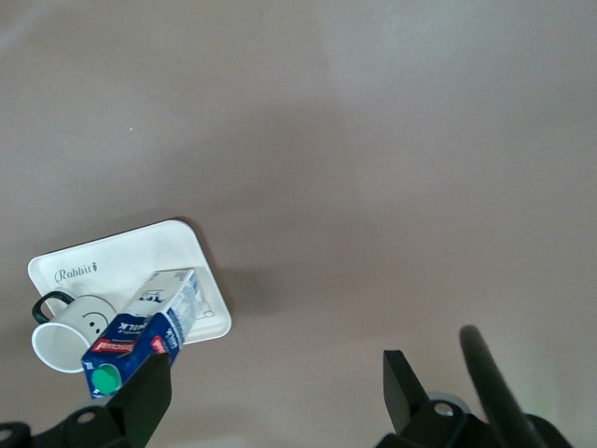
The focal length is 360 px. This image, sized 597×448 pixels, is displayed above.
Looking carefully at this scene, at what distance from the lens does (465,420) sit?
0.101 metres

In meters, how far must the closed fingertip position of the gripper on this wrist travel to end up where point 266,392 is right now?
0.564

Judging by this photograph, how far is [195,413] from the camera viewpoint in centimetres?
70.3

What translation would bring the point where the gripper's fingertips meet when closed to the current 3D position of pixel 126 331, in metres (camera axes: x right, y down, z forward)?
(-0.209, 0.074, 0.288)

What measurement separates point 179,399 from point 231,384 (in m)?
0.118

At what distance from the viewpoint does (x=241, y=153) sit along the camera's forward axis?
50.6 cm

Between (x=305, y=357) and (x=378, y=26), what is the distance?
51.5cm

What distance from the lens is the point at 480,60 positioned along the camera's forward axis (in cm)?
43.7

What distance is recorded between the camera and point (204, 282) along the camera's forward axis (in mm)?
584

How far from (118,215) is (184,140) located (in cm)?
16.7

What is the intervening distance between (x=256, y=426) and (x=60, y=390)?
39.9cm

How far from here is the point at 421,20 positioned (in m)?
0.427

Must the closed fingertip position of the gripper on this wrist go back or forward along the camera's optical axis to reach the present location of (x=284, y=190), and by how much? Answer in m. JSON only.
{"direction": "forward", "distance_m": 0.357}

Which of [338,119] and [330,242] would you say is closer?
[338,119]

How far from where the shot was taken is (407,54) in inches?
17.40

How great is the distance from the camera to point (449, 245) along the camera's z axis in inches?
20.81

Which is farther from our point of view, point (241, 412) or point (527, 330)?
point (241, 412)

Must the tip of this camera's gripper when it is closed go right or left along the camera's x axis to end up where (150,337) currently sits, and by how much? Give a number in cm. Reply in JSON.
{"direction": "left", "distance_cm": 17.3}

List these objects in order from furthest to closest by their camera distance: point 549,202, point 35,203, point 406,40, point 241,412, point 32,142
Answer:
1. point 241,412
2. point 35,203
3. point 32,142
4. point 549,202
5. point 406,40

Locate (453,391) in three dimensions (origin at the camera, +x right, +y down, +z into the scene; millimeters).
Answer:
(268, 291, 628)

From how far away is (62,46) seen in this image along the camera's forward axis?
1.553 ft

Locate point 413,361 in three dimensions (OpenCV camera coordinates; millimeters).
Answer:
(192, 232, 611)

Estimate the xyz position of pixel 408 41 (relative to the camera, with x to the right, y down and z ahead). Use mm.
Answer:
(131, -224, 436)

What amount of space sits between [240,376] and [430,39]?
24.05 inches

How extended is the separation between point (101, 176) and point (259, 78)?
28.1cm

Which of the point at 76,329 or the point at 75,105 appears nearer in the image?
the point at 75,105

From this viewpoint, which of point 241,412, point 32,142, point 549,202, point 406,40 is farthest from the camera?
point 241,412
